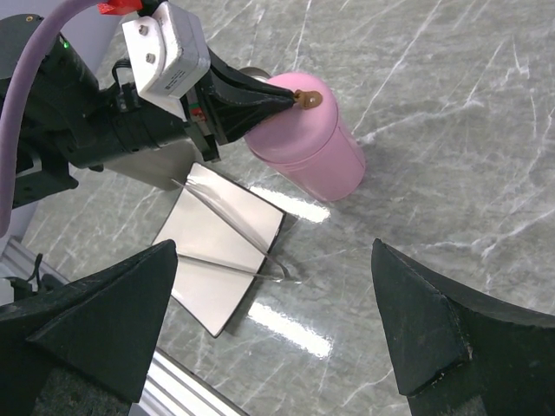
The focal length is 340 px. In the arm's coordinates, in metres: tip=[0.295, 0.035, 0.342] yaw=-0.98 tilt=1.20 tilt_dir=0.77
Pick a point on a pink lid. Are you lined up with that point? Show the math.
Pink lid: at (296, 133)
Going straight down, the gripper lands at: (392, 286)
Error right in the picture ≈ -0.060 m
Error up in the picture ≈ 0.150 m
Picture right, in the arm's axes = (cos(yaw), sin(yaw)) = (cos(-0.98), sin(-0.98)) = (0.557, -0.830)
Picture up, in the arm's axes = (-sin(yaw), cos(yaw)) = (0.830, 0.557)
Move = error right × picture right + error up × picture up = -0.060 × (0.557, -0.830) + 0.150 × (0.830, 0.557) = (0.091, 0.133) m
Goal = tip + move = (0.295, 0.035) + (0.091, 0.133) = (0.386, 0.168) m
Distance to move = √(0.091² + 0.133²) = 0.161 m
Lined up (within 0.02 m)? 0.161 ≥ 0.02, so no
